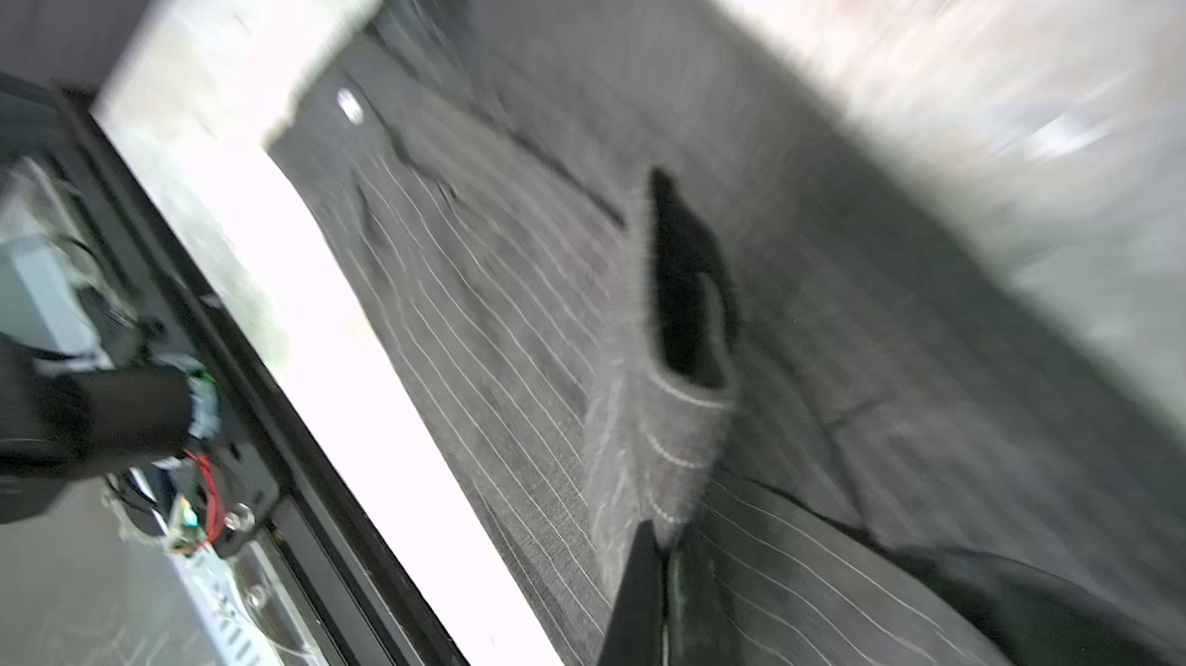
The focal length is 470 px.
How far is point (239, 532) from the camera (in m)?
0.306
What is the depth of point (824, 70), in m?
0.241
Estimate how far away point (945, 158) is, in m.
0.224
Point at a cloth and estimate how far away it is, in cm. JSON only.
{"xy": [508, 120], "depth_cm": 28.7}
